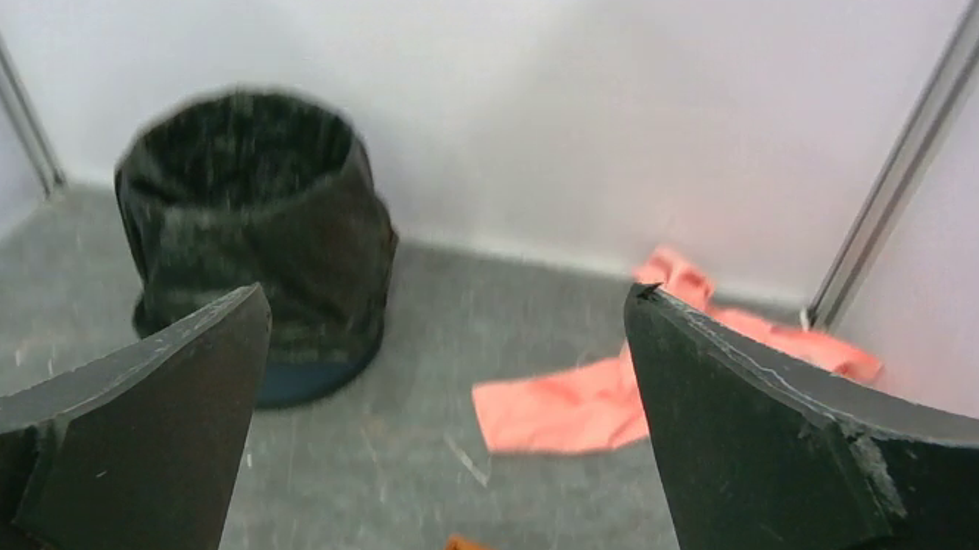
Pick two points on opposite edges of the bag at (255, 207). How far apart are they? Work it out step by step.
True size ~ 34.7 cm
Edges: (239, 90), (283, 408)
Size in the image = sqrt((283 - 239)**2 + (408 - 90)**2) = 321 px
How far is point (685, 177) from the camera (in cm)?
77.2
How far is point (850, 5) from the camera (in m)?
0.613
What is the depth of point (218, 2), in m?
0.791
